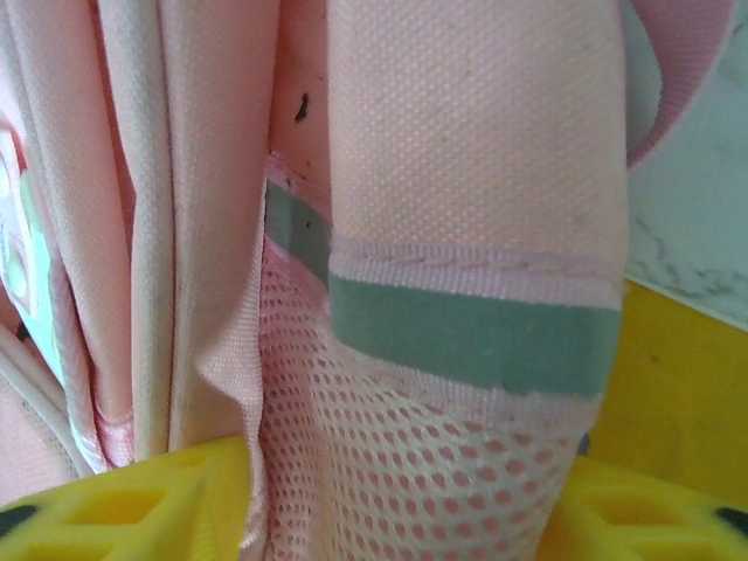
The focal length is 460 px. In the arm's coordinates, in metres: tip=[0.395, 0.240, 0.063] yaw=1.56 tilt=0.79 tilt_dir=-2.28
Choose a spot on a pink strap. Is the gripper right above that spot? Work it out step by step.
Pink strap: at (686, 29)
Going straight down, the gripper lands at: (376, 461)
Offset right in the picture ≈ 0.052 m
Offset up in the picture ≈ 0.090 m
Picture right, in the arm's axes = (cos(yaw), sin(yaw)) = (cos(1.56), sin(1.56)) = (0.011, 1.000)
Picture up, in the arm's axes = (-sin(yaw), cos(yaw)) = (-1.000, 0.011)
Move = offset right × picture right + offset up × picture up = 0.052 × (0.011, 1.000) + 0.090 × (-1.000, 0.011) = (-0.089, 0.053) m
Target = tip + move = (0.395, 0.240) + (-0.089, 0.053) = (0.306, 0.293) m
Length of the move = √((-0.089)² + 0.053²) = 0.104 m
Lined up (within 0.02 m)? 0.104 ≥ 0.02, so no
